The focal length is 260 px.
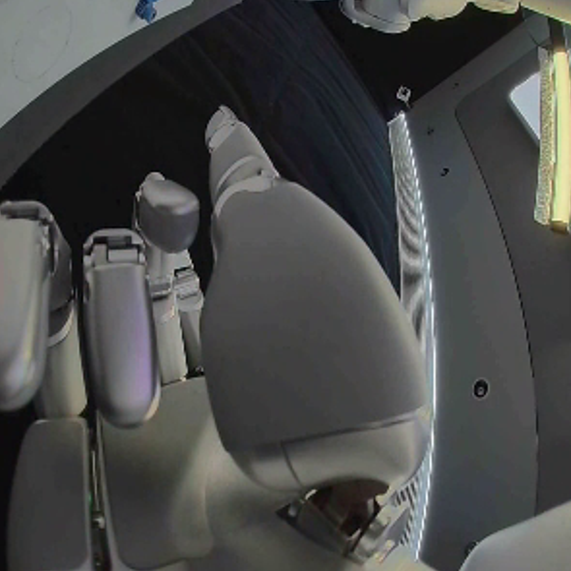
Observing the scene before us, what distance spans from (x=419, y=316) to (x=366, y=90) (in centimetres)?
193.1

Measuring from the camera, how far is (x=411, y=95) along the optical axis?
2.42m

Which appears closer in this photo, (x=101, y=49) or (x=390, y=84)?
(x=101, y=49)

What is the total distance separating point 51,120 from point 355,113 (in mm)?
2234

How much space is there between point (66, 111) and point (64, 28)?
13.6 cm

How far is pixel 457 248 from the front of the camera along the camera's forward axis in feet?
5.07

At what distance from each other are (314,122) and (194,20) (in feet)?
3.86

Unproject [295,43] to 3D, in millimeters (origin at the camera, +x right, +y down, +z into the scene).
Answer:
(131, -1365, 1537)

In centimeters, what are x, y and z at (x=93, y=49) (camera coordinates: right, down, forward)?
(-19.4, -19.3, 17.1)

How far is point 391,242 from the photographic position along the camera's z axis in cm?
190.2

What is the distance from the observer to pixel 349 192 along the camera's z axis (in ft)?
5.15

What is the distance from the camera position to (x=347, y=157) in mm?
1661

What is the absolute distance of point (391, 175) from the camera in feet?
7.47

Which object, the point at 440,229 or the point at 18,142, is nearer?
the point at 18,142

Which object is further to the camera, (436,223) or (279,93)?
(436,223)

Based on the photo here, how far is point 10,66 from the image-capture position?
3.33 inches

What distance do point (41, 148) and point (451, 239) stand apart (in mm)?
2000

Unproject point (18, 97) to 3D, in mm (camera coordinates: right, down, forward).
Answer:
(-216, -116, 112)

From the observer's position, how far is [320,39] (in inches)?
74.55

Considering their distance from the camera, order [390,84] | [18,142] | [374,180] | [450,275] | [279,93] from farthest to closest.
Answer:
[390,84] → [374,180] → [450,275] → [279,93] → [18,142]

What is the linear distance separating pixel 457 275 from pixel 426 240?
34.3 centimetres

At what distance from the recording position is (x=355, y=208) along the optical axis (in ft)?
5.19

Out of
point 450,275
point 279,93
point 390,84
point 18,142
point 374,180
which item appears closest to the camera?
point 18,142
